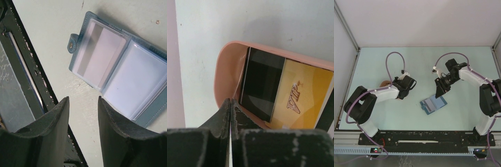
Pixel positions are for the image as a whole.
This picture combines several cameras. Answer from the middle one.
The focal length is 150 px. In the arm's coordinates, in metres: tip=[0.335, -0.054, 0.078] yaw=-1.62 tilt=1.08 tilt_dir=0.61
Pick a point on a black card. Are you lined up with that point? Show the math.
Black card: pixel (259, 87)
Where the gripper would land if lowered straight down: (262, 95)
Error right in the image ~ -0.002 m
Error up in the image ~ 0.010 m
Image right, in the arm's axes = (cos(yaw), sin(yaw)) = (cos(-1.62), sin(-1.62)) = (-0.049, -0.999)
Image up, in the arm's axes = (-sin(yaw), cos(yaw)) = (0.999, -0.049)
Move = error right * image right + error up * image up = -0.002 * (-0.049, -0.999) + 0.010 * (0.999, -0.049) = (0.010, 0.002) m
Target = tip + move = (0.335, -0.054) + (0.010, 0.002) = (0.345, -0.052) m
Length of the move = sqrt(0.010**2 + 0.002**2) = 0.010 m
Lined up (within 0.02 m)? 0.010 < 0.02, so yes
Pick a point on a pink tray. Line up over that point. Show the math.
Pink tray: pixel (223, 74)
Where the gripper would land if lowered straight down: (262, 95)
Error right in the image ~ -0.047 m
Error up in the image ~ 0.024 m
Image right, in the arm's axes = (cos(yaw), sin(yaw)) = (cos(-1.62), sin(-1.62)) = (-0.049, -0.999)
Image up, in the arm's axes = (-sin(yaw), cos(yaw)) = (0.999, -0.049)
Move = error right * image right + error up * image up = -0.047 * (-0.049, -0.999) + 0.024 * (0.999, -0.049) = (0.026, 0.046) m
Target = tip + move = (0.335, -0.054) + (0.026, 0.046) = (0.361, -0.008) m
Length of the move = sqrt(0.026**2 + 0.046**2) = 0.053 m
Already lined up (within 0.02 m)? 0.053 >= 0.02, so no
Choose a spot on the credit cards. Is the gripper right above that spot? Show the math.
Credit cards: pixel (293, 94)
Where the gripper would land if lowered straight down: (262, 95)
Error right in the image ~ 0.038 m
Error up in the image ~ 0.006 m
Image right, in the arm's axes = (cos(yaw), sin(yaw)) = (cos(-1.62), sin(-1.62)) = (-0.049, -0.999)
Image up, in the arm's axes = (-sin(yaw), cos(yaw)) = (0.999, -0.049)
Move = error right * image right + error up * image up = 0.038 * (-0.049, -0.999) + 0.006 * (0.999, -0.049) = (0.004, -0.038) m
Target = tip + move = (0.335, -0.054) + (0.004, -0.038) = (0.339, -0.092) m
Length of the move = sqrt(0.004**2 + (-0.038)**2) = 0.038 m
Lined up (within 0.02 m)? 0.038 >= 0.02, so no
